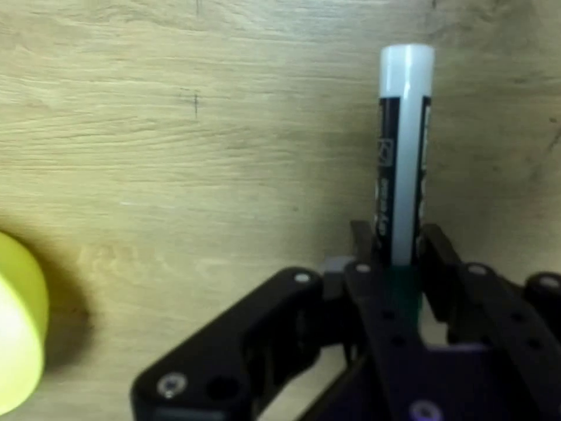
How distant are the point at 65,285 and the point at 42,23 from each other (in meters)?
0.204

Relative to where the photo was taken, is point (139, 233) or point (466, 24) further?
point (139, 233)

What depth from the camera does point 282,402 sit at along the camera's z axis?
1.264 ft

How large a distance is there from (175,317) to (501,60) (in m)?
0.313

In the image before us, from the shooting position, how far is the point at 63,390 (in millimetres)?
424

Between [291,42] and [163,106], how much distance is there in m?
0.098

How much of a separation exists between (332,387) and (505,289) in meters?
0.061

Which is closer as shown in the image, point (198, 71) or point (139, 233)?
point (198, 71)

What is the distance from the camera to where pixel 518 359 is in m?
0.081

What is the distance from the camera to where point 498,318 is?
0.309 ft

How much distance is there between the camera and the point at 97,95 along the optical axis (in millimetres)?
304

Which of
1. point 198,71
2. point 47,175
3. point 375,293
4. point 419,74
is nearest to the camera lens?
point 375,293

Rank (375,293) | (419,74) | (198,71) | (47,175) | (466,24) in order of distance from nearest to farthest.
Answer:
(375,293)
(419,74)
(466,24)
(198,71)
(47,175)

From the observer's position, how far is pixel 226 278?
349mm

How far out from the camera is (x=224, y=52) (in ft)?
0.922

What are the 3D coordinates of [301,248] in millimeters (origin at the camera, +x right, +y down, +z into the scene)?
(16, 29, 329)

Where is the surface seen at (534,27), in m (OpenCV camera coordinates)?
(0.153, -0.111, 0.249)

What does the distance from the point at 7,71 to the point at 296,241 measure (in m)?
0.232

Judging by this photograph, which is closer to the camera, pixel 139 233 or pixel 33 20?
pixel 33 20

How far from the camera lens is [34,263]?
35.3 cm

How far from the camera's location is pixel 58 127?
1.043 ft

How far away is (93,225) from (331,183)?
19.0 cm

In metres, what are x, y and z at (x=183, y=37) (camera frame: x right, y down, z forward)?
(-0.062, -0.111, 0.281)
